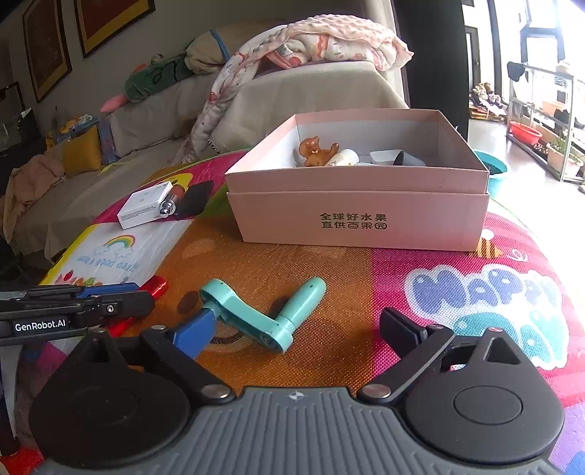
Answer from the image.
**What depth does the camera see the open pink cardboard box @ (360, 216) at? Not visible? Then just say "None".**
About 7.6 in

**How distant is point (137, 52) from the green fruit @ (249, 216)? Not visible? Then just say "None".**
None

**What distance is the brown figurine from the camera at? Not visible? Then just say "None".**
About 13.0 in

**What distance separates point (427, 135) from the sofa @ (293, 99)? Not visible? Then just say "None".**
About 9.3 in

**Give me the direct distance from point (401, 131) to point (499, 170).**
About 49.5 in

**i need the depth for point (236, 338)**
About 6.6 in

